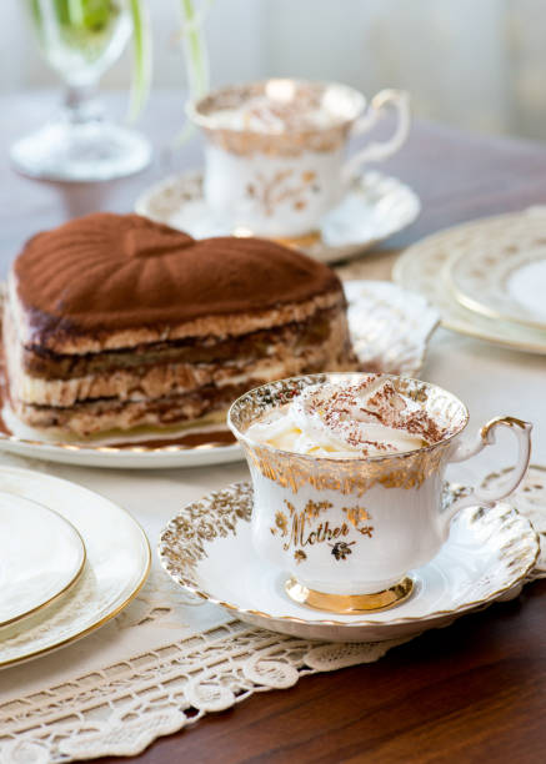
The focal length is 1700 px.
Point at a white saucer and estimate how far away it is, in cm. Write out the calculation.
Pixel: (264, 596)
Opposite edges: (163, 562), (526, 573)
Size in the image = sqrt((526 - 163)^2 + (573 - 562)^2) = 363 px
True size: about 12.8 cm
Depth = focal length * true size / size in the image = 1700 * 12.8 / 363 = 59.9 cm
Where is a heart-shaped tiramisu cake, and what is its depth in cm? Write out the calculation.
Pixel: (159, 323)
Opposite edges: (4, 333), (344, 311)
Size in the image = sqrt((344 - 4)^2 + (333 - 311)^2) = 341 px
True size: about 15.2 cm
Depth = focal length * true size / size in the image = 1700 * 15.2 / 341 = 75.8 cm
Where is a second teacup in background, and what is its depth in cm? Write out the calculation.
Pixel: (287, 151)
Opposite edges: (205, 179), (407, 109)
Size in the image = sqrt((407 - 205)^2 + (179 - 109)^2) = 214 px
True size: about 12.6 cm
Depth = focal length * true size / size in the image = 1700 * 12.6 / 214 = 100.1 cm
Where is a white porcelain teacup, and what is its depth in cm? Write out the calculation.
Pixel: (361, 498)
Opposite edges: (254, 528), (529, 453)
Size in the image = sqrt((529 - 254)^2 + (528 - 453)^2) = 285 px
True size: about 9.8 cm
Depth = focal length * true size / size in the image = 1700 * 9.8 / 285 = 58.5 cm
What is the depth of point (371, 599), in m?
0.59
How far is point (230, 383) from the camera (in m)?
0.77
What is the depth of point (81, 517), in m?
0.64
